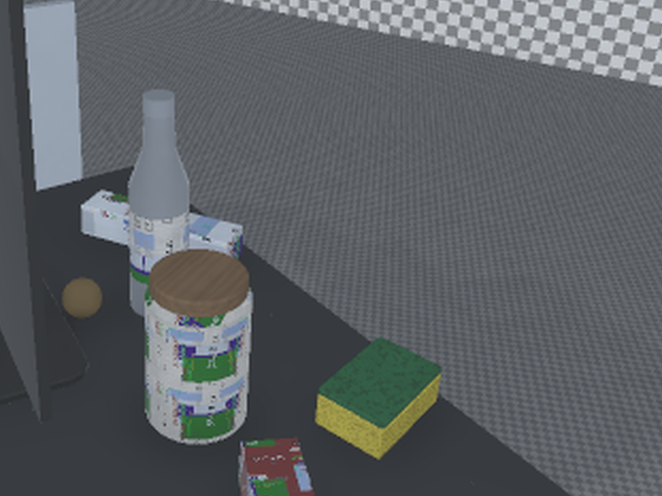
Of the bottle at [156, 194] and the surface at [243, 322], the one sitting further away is the bottle at [156, 194].
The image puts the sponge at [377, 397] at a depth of 755 mm.
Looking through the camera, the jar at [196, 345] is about 677 mm away.
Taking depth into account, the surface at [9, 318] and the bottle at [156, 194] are 231 mm apart.
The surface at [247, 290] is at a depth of 698 mm.
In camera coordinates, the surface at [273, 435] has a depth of 757 mm.
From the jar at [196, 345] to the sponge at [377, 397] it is 168 mm.
